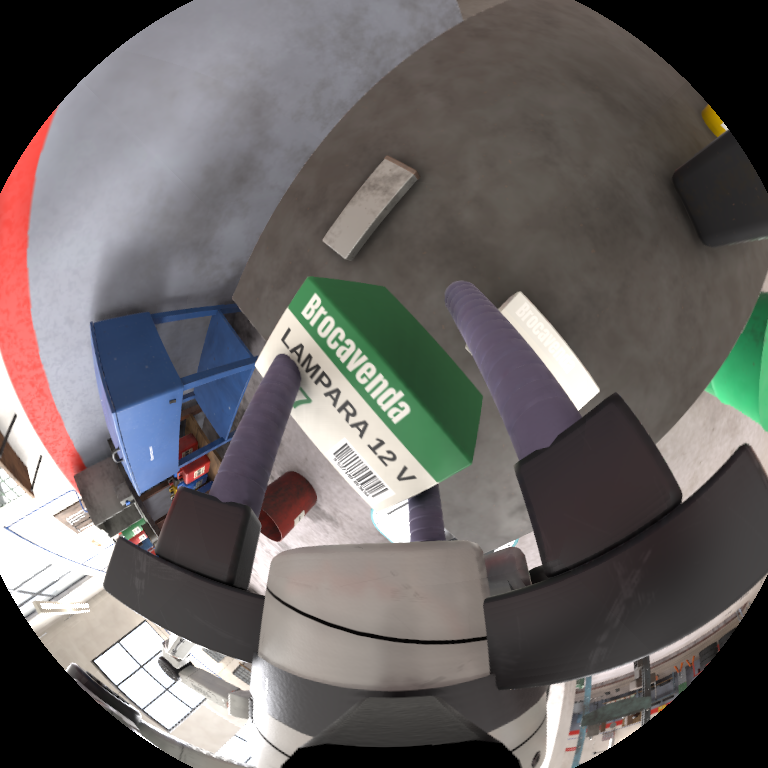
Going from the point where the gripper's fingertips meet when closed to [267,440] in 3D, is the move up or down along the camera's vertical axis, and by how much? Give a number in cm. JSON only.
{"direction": "down", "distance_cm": 3.3}

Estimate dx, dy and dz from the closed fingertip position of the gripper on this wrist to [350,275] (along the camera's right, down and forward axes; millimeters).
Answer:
(-43, -115, 148)

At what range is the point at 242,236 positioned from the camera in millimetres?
939

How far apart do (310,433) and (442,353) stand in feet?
0.292

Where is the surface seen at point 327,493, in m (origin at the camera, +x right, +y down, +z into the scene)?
(-0.334, 0.647, 1.410)

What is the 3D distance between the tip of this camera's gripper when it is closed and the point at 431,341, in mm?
30

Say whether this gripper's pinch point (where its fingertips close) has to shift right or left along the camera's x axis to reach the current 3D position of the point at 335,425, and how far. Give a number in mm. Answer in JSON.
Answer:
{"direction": "left", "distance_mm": 25}

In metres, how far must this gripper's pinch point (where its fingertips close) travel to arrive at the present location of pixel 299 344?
0.052

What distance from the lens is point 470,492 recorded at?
11.98 inches

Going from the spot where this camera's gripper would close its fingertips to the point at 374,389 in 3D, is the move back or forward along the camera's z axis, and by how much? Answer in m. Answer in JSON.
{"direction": "back", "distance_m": 0.042}

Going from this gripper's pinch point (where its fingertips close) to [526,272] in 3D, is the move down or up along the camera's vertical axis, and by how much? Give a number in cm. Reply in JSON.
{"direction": "up", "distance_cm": 9.6}

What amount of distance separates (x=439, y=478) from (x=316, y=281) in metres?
0.094

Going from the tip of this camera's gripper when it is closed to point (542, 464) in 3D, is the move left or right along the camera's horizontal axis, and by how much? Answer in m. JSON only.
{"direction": "right", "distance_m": 0.025}

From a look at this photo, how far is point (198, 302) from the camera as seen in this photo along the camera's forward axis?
3.344 ft

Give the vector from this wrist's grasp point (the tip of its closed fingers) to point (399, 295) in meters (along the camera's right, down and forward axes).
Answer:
(0.014, -0.083, 0.132)

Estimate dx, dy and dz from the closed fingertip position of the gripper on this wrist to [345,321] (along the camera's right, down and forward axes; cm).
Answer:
(-1.8, -0.9, -4.5)

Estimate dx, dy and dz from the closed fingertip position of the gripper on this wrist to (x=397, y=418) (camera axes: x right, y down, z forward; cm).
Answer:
(0.2, 2.8, -4.3)

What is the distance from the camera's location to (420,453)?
98 mm

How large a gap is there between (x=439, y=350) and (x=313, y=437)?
8.8 centimetres

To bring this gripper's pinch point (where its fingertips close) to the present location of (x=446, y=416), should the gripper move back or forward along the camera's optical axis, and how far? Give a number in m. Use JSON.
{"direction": "back", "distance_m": 0.041}
